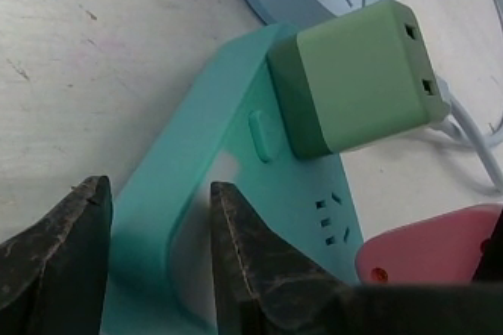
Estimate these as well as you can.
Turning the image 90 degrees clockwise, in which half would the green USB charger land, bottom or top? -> bottom
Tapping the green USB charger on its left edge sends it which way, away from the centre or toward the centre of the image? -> away from the centre
